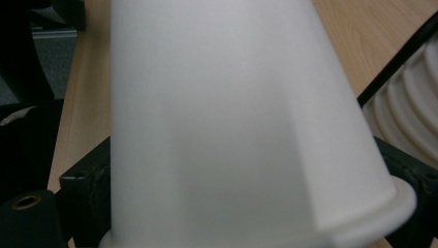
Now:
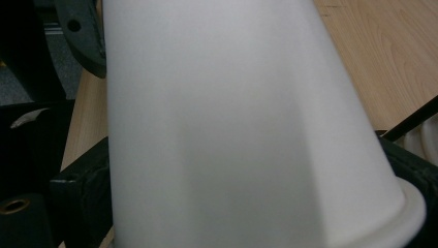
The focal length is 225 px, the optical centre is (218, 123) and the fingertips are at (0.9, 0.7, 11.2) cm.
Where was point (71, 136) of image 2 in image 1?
[61, 135]
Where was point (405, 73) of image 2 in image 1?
[372, 62]
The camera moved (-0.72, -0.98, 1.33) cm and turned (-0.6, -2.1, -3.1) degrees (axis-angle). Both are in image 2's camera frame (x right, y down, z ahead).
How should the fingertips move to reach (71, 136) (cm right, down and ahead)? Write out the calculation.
Same point in image 1: (61, 135)
Lens distortion: small
Corrected for the turn = (61, 135) rotated by (0.6, 2.1, 3.1) degrees = (73, 124)
Parallax in y = 124 − 136 = -12 px
Pixels from centre = 124 − 123 = 1 px
Depth = (focal length × move down − pixels from centre × move ahead) ÷ parallax = (225 × (-0.98) − 1 × 1.33) ÷ (-12) = (-220.5 − 1.33) ÷ (-12) = -221.83 ÷ (-12) = 18.5 cm
Right of the camera = (x − centre x) × depth ÷ focal length = (71 − 218) × 18.5 ÷ 225 = -12.1 cm
Down from the camera = (y − centre y) × depth ÷ focal length = (136 − 123) × 18.5 ÷ 225 = 1.1 cm
Offset = (right, down, depth) − fingertips = (-12.1, 1.1, 18.5) − (0.9, 0.7, 11.2) = (-13.0, 0.4, 7.3) cm
Between the fingers? no
